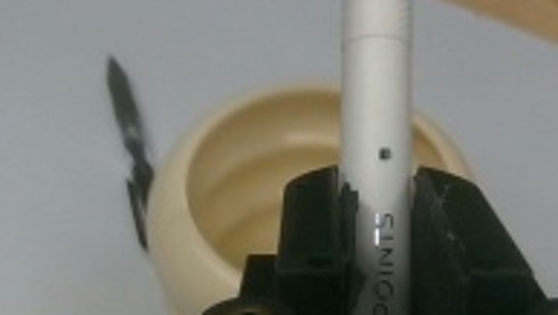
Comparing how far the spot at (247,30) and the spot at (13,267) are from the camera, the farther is the spot at (247,30).
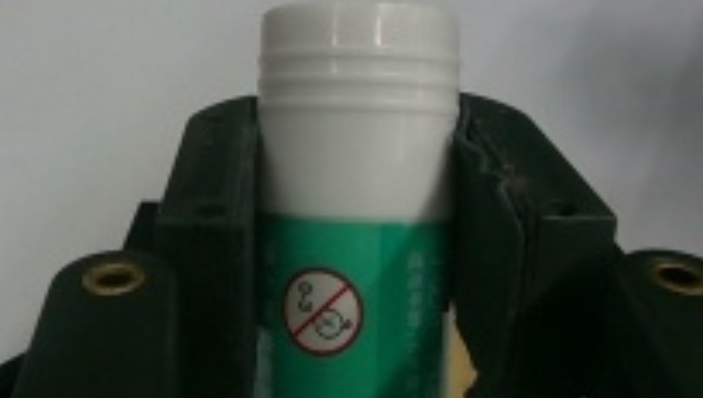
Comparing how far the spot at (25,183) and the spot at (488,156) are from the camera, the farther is the spot at (25,183).
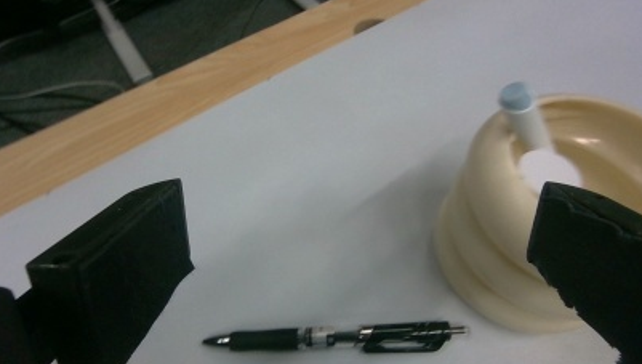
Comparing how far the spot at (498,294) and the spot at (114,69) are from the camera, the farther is the spot at (114,69).
